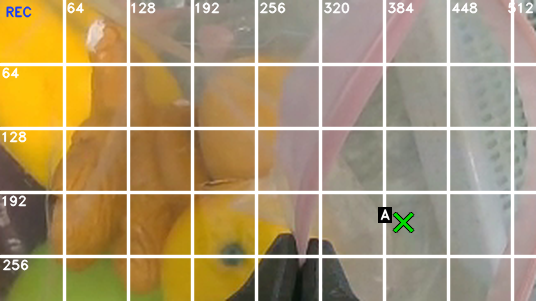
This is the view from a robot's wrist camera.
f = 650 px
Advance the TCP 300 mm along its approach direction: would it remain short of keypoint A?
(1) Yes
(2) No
2

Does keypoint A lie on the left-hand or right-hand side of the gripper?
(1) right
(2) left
1

